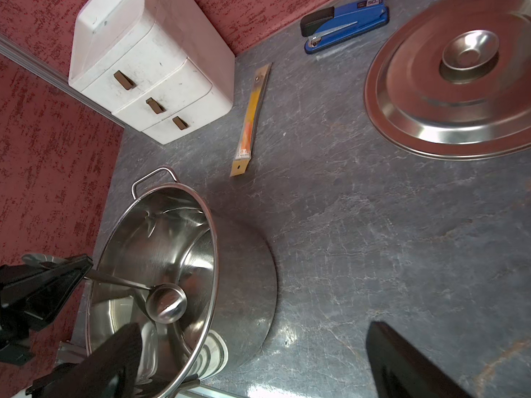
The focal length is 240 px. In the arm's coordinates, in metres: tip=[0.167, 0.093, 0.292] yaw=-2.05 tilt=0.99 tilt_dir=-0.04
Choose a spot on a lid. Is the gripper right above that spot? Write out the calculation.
Lid: at (506, 112)
Spot straight below the gripper: (370, 320)
Offset right in the image ≈ 0.192 m
Offset up in the image ≈ 0.219 m
Image right, in the arm's axes = (cos(yaw), sin(yaw)) = (cos(-2.05), sin(-2.05)) = (-0.461, -0.887)
Image up, in the arm's axes = (-sin(yaw), cos(yaw)) = (0.887, -0.461)
Move = offset right · image right + offset up · image up = 0.192 · (-0.461, -0.887) + 0.219 · (0.887, -0.461) = (0.106, -0.271) m
New position = tip + move = (0.167, 0.093) + (0.106, -0.271) = (0.273, -0.178) m
Distance to move = √(0.106² + (-0.271)²) = 0.291 m
Lined up (within 0.02 m)? 0.291 ≥ 0.02, so no
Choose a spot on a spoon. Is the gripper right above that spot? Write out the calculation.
Spoon: at (166, 302)
Spot straight below the gripper: (370, 320)
Offset right in the image ≈ -0.319 m
Offset up in the image ≈ 0.020 m
Image right, in the arm's axes = (cos(yaw), sin(yaw)) = (cos(-2.05), sin(-2.05)) = (-0.461, -0.887)
Image up, in the arm's axes = (-sin(yaw), cos(yaw)) = (0.887, -0.461)
Move = offset right · image right + offset up · image up = -0.319 · (-0.461, -0.887) + 0.020 · (0.887, -0.461) = (0.165, 0.274) m
New position = tip + move = (0.167, 0.093) + (0.165, 0.274) = (0.332, 0.367) m
Distance to move = √(0.165² + 0.274²) = 0.320 m
Lined up (within 0.02 m)? 0.320 ≥ 0.02, so no
